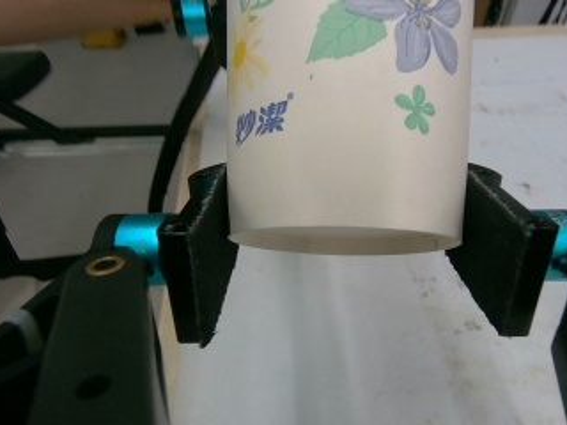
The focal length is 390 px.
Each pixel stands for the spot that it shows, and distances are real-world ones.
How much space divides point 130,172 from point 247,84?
1.466 m

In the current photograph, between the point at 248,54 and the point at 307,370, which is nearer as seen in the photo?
the point at 248,54

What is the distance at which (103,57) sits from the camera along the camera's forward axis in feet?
7.294

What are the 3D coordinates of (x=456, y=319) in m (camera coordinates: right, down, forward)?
(0.099, 0.061, 0.214)

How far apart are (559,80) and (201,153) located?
408 mm

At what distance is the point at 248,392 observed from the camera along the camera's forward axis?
0.193 meters

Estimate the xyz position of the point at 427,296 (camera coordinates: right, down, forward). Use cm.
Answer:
(8.7, 5.1, 22.6)

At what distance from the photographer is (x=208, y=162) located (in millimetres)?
339

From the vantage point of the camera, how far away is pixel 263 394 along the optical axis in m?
0.192

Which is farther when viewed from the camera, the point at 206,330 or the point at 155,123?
the point at 155,123

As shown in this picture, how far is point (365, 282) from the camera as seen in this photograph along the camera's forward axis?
0.236 metres

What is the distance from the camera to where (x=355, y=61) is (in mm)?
72

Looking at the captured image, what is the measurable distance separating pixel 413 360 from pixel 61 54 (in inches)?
105.22

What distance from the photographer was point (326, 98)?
0.073m

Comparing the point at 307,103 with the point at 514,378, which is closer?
the point at 307,103

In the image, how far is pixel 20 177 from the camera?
145.3 centimetres

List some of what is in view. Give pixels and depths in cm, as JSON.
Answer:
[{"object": "cup", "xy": [346, 114], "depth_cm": 7.2}]

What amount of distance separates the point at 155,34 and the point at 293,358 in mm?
2688
